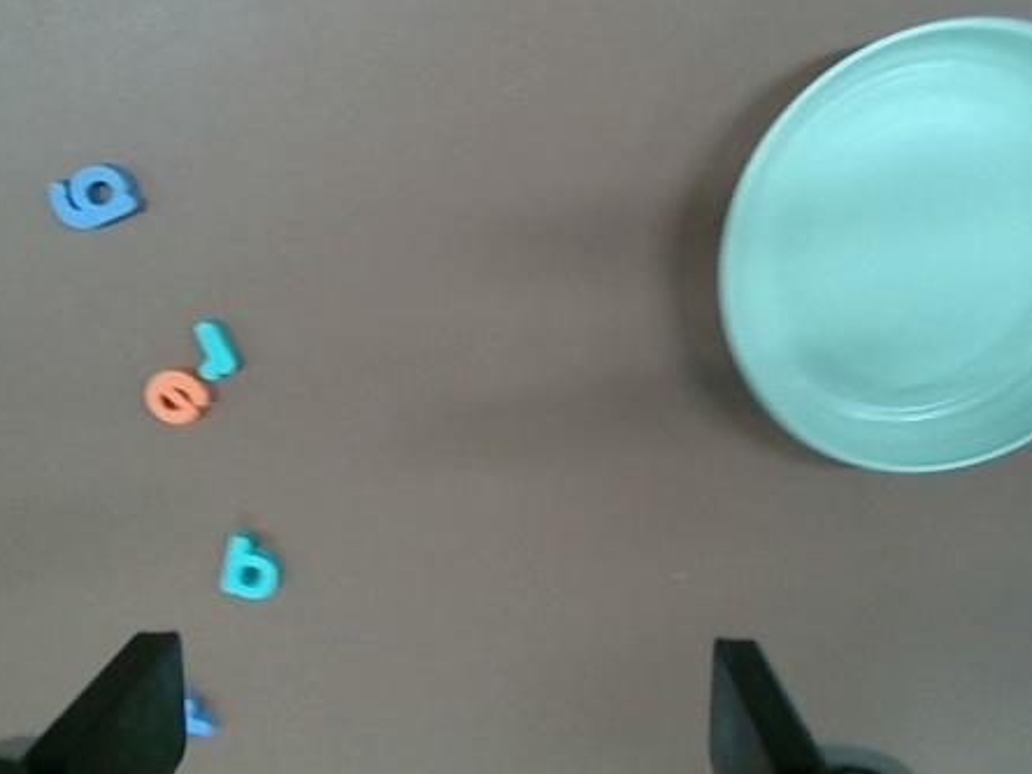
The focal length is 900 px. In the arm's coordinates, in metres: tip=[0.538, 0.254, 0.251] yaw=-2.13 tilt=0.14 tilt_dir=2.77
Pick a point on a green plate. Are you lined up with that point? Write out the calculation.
Green plate: pixel (951, 233)
Spot straight below the gripper: (470, 323)
Offset right in the image ~ 0.218 m
Offset up in the image ~ 0.038 m
Image right, in the arm's axes = (cos(yaw), sin(yaw)) = (cos(-2.13), sin(-2.13)) = (-0.531, -0.848)
Image up, in the arm's axes = (-sin(yaw), cos(yaw)) = (0.848, -0.531)
Move = offset right * image right + offset up * image up = 0.218 * (-0.531, -0.848) + 0.038 * (0.848, -0.531) = (-0.084, -0.205) m
New position = tip + move = (0.538, 0.254) + (-0.084, -0.205) = (0.454, 0.049) m
Distance to move = sqrt((-0.084)**2 + (-0.205)**2) = 0.222 m
Lined up (within 0.02 m)? 0.222 >= 0.02, so no
